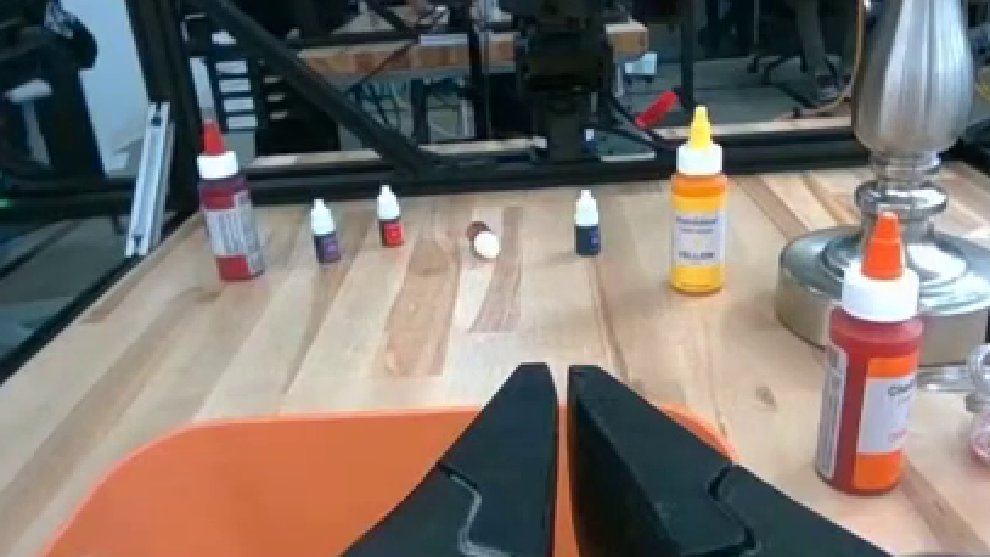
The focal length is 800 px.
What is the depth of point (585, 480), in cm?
9.4
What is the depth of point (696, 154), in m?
0.490
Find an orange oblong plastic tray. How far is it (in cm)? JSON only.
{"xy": [205, 504], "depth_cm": 27.8}
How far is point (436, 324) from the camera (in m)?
0.514
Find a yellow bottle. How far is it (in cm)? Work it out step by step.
Pixel: (699, 178)
Endpoints: (699, 108), (699, 293)
Size in pixels = 293 - 108 = 185 px
True size ≈ 11.8 cm
Depth = focal length × true size / size in pixels = 800 × 11.8 / 185 = 51.0 cm
